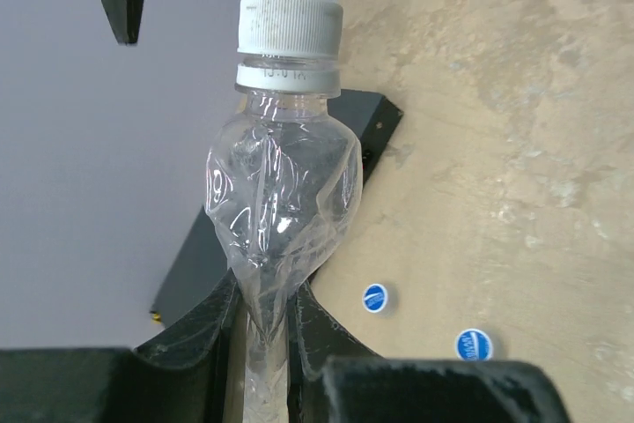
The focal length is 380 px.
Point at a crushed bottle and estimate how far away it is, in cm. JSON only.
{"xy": [285, 194], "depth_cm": 10.8}
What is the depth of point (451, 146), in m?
0.386
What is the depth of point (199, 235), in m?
0.649
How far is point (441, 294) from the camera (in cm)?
34.0
